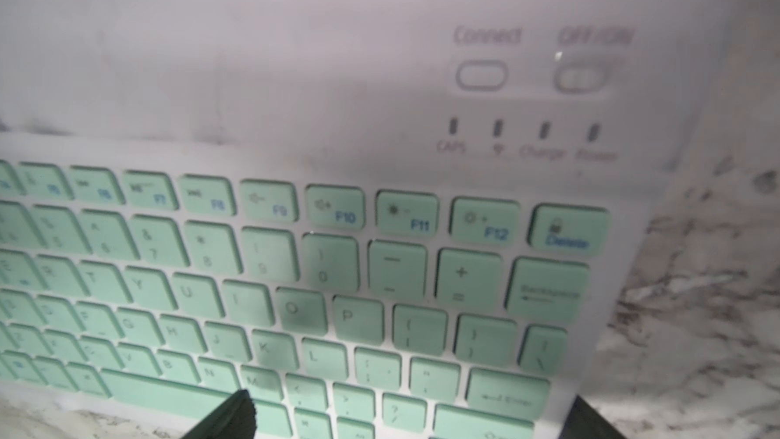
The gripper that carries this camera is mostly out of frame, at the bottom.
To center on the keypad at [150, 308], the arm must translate left.
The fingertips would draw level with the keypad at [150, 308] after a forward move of 0.7 inches.
